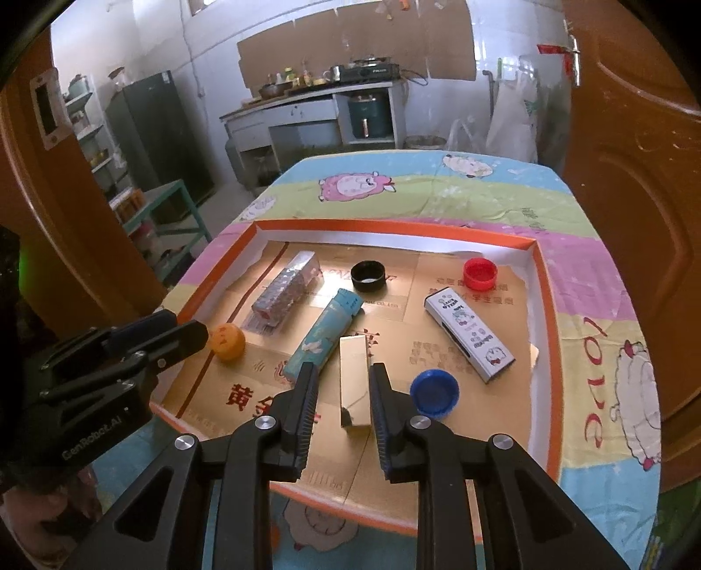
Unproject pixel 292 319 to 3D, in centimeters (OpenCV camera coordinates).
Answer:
(-4.4, 1.6, 22.2)

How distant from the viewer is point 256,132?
1.519 m

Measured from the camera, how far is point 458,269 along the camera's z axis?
22.9cm

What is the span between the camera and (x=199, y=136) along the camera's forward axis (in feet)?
6.902

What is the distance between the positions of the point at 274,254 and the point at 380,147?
1513mm

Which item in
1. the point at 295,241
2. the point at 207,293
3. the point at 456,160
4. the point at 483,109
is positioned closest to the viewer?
the point at 207,293

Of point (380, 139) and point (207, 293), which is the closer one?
point (207, 293)

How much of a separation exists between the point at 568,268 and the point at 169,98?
2951mm

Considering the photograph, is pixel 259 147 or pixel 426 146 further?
pixel 259 147

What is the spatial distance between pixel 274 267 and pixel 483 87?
1927 mm

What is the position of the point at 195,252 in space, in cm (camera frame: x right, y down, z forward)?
(-101.1, -32.0, 160.5)

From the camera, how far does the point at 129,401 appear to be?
77 millimetres

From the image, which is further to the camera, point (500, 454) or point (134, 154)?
point (134, 154)

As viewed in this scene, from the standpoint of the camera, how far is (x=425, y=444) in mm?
69

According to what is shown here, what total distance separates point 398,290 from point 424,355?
6.5cm

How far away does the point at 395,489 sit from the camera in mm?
127

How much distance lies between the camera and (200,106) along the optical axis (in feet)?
6.091

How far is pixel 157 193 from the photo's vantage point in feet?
3.910

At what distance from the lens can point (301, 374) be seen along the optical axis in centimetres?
10.8

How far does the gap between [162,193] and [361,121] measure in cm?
123.0

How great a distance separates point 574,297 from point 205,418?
1.095 feet

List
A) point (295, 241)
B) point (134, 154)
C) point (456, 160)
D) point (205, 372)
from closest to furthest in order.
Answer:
point (205, 372) < point (295, 241) < point (456, 160) < point (134, 154)

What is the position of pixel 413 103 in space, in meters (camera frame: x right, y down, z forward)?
(0.460, -1.331, 1.439)
